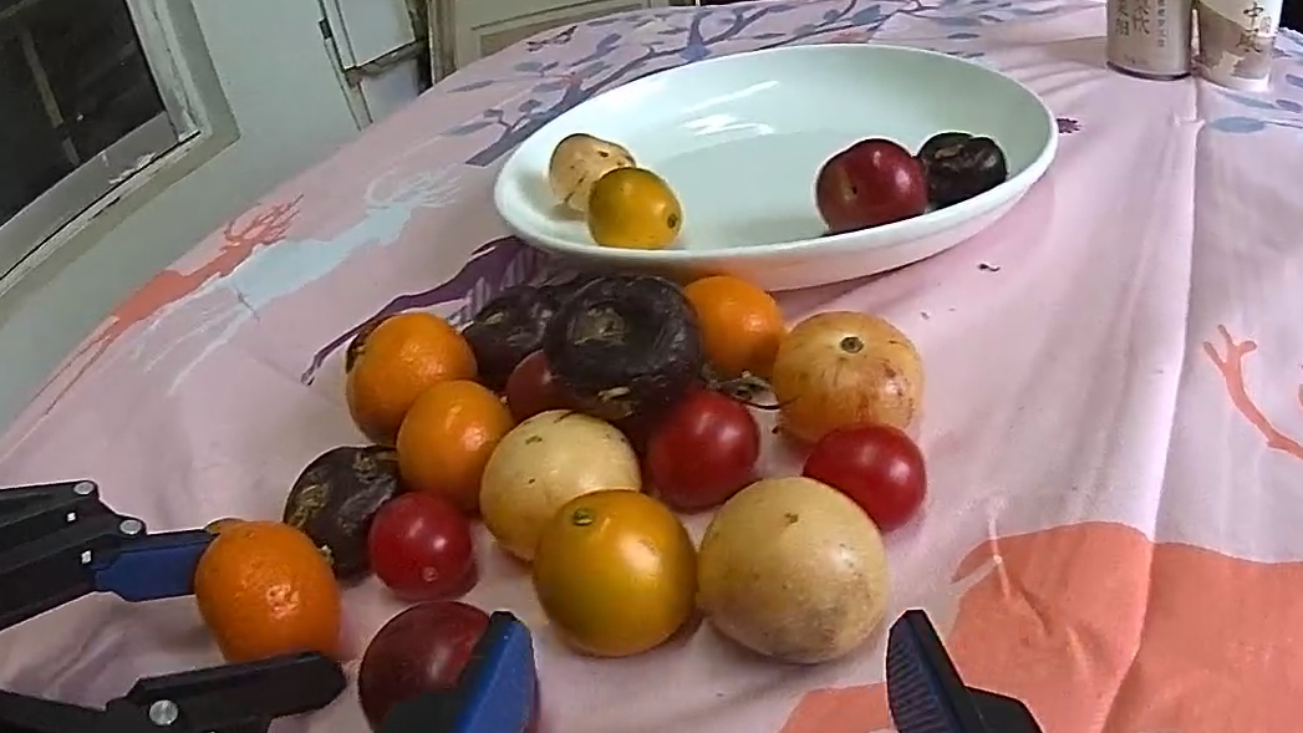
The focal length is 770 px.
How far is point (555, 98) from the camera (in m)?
0.554
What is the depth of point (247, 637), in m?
0.161
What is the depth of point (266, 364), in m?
0.321
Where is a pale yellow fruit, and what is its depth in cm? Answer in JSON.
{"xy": [793, 570], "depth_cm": 14.8}
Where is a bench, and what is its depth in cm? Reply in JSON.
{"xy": [1270, 334], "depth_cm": 21.0}
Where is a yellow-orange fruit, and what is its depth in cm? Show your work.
Pixel: (616, 573)
Edges: (589, 493), (643, 653)
Size in pixels = √((643 − 589)² + (653 − 493)²) = 169 px
Physical size ≈ 3.7 cm
Distance = focal length × physical size ÷ size in pixels = 770 × 3.7 ÷ 169 = 16.9 cm
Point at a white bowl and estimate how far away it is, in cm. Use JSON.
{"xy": [1021, 116], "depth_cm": 31.5}
